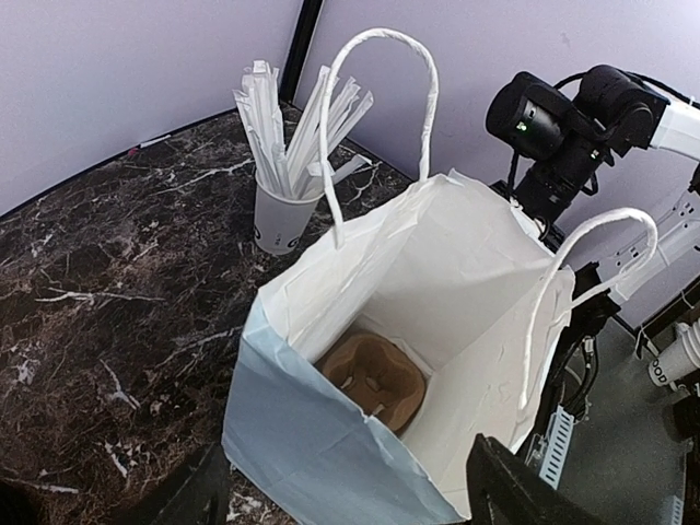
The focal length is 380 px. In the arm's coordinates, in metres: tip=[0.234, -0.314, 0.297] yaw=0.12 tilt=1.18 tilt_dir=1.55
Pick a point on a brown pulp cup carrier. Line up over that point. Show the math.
Brown pulp cup carrier: pixel (373, 372)
Spot straight below the gripper: (254, 516)
Gap right in the picture ≈ 0.118 m
Gap up in the picture ≈ 0.167 m
Picture right, in the arm's axes = (cos(yaw), sin(yaw)) = (cos(0.12), sin(0.12)) = (0.993, 0.120)
Picture up, in the arm's axes = (-sin(yaw), cos(yaw)) = (-0.120, 0.993)
Move = gap right × picture right + gap up × picture up = 0.118 × (0.993, 0.120) + 0.167 × (-0.120, 0.993) = (0.097, 0.180) m
Target = tip + move = (0.234, -0.314) + (0.097, 0.180) = (0.331, -0.134) m
Distance to move = √(0.097² + 0.180²) = 0.204 m
Already lined up (within 0.02 m)? 0.204 ≥ 0.02, so no
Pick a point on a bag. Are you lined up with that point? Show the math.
Bag: pixel (445, 272)
Spot straight below the gripper: (254, 516)
Gap right in the picture ≈ 0.125 m
Gap up in the picture ≈ 0.185 m
Picture right, in the arm's axes = (cos(yaw), sin(yaw)) = (cos(0.12), sin(0.12)) = (0.993, 0.120)
Picture up, in the arm's axes = (-sin(yaw), cos(yaw)) = (-0.120, 0.993)
Move = gap right × picture right + gap up × picture up = 0.125 × (0.993, 0.120) + 0.185 × (-0.120, 0.993) = (0.102, 0.199) m
Target = tip + move = (0.234, -0.314) + (0.102, 0.199) = (0.336, -0.115) m
Distance to move = √(0.102² + 0.199²) = 0.224 m
Lined up (within 0.02 m)? 0.224 ≥ 0.02, so no
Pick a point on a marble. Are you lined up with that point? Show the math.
Marble: pixel (135, 268)
Spot straight below the gripper: (254, 516)
Gap right in the picture ≈ -0.185 m
Gap up in the picture ≈ 0.261 m
Picture right, in the arm's axes = (cos(yaw), sin(yaw)) = (cos(0.12), sin(0.12)) = (0.993, 0.120)
Picture up, in the arm's axes = (-sin(yaw), cos(yaw)) = (-0.120, 0.993)
Move = gap right × picture right + gap up × picture up = -0.185 × (0.993, 0.120) + 0.261 × (-0.120, 0.993) = (-0.215, 0.237) m
Target = tip + move = (0.234, -0.314) + (-0.215, 0.237) = (0.019, -0.077) m
Distance to move = √((-0.215)² + 0.237²) = 0.320 m
Lined up (within 0.02 m)? 0.320 ≥ 0.02, so no
